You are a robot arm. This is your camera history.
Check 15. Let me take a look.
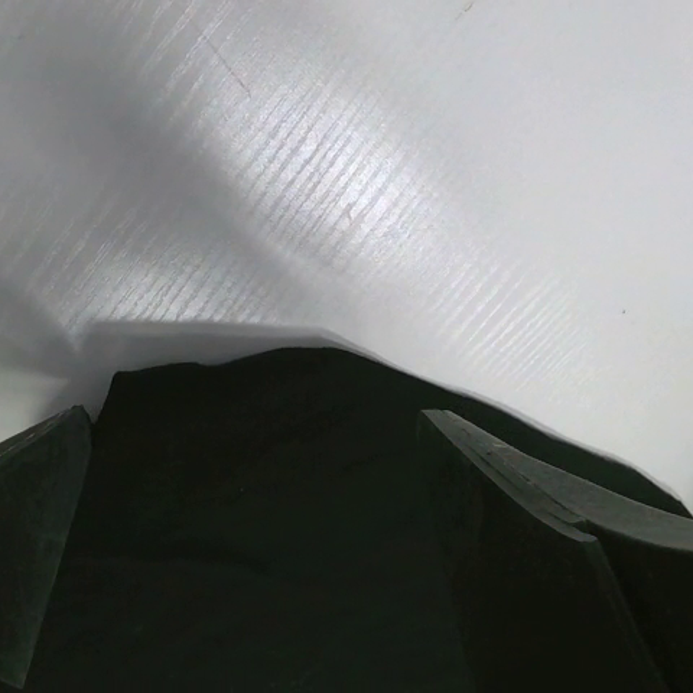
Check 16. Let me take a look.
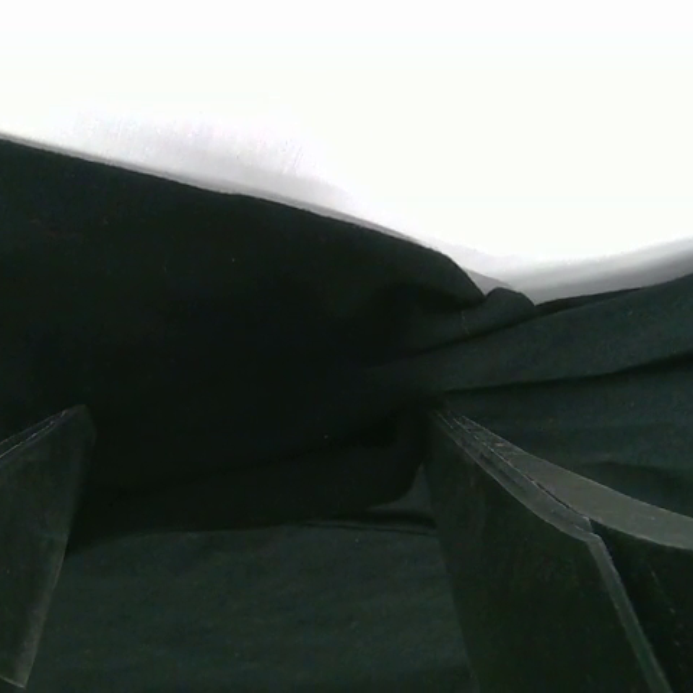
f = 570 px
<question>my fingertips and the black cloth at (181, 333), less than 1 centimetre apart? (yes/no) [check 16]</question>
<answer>no</answer>
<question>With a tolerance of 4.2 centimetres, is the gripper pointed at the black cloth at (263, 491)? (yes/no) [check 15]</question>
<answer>no</answer>
